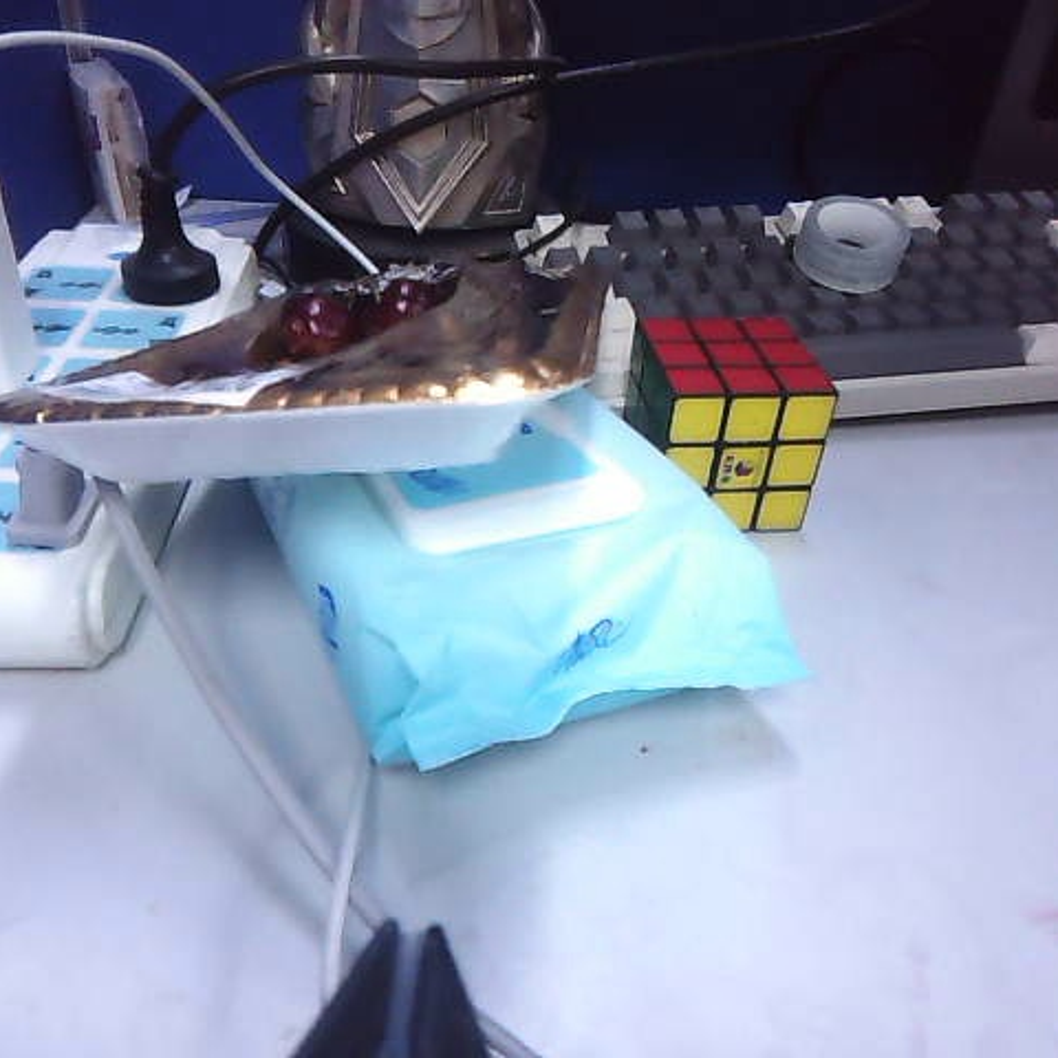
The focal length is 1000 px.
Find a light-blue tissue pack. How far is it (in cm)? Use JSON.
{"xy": [468, 651], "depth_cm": 24.5}
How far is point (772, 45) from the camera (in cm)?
52.6
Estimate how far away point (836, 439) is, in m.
0.400
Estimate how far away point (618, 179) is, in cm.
59.9
